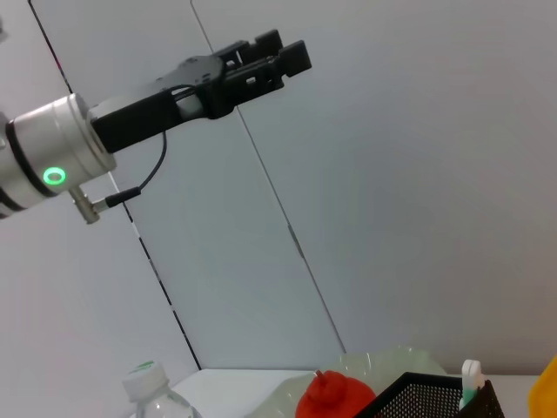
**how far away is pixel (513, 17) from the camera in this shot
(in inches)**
17in.

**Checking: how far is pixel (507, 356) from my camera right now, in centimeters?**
54cm.

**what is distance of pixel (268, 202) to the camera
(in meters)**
0.71m.

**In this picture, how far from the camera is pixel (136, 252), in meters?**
0.99m.

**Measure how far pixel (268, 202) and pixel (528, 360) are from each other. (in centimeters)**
36cm.

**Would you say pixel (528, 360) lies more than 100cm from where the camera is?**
No.

